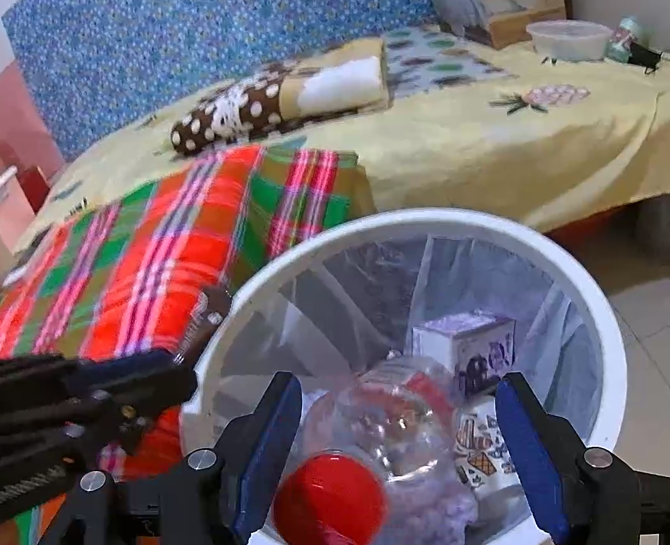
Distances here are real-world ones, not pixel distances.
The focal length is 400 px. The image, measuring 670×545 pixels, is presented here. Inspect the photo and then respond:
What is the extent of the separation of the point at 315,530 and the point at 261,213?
1.330 feet

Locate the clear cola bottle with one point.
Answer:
[386,461]

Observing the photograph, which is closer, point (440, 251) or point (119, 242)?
point (440, 251)

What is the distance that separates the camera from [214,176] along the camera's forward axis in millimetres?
446

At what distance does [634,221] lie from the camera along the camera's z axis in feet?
2.747

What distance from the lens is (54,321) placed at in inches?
13.19

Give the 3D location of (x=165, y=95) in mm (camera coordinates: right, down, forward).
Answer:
(-671, -667, 1315)

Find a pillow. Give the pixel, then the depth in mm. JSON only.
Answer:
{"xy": [283, 101], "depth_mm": 704}

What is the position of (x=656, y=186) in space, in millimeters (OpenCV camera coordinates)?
(550, -158, 508)

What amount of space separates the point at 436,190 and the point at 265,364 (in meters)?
0.374

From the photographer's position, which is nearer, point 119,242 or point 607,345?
point 607,345

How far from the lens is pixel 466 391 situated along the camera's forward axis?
0.756 ft

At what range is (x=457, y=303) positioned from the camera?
292 mm

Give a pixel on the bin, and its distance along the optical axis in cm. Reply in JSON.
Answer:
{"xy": [610, 358], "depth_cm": 14.8}

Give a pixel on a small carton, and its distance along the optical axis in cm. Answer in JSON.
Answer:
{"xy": [463, 345], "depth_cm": 22.8}

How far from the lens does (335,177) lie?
52.2cm

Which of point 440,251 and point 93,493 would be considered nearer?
point 93,493

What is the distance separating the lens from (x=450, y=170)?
0.524m

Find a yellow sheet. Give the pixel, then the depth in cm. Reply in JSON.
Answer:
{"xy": [533, 146], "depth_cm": 50.1}

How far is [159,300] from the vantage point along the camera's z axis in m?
0.284

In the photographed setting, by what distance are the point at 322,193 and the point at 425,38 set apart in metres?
0.927

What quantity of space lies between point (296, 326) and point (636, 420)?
0.636 m
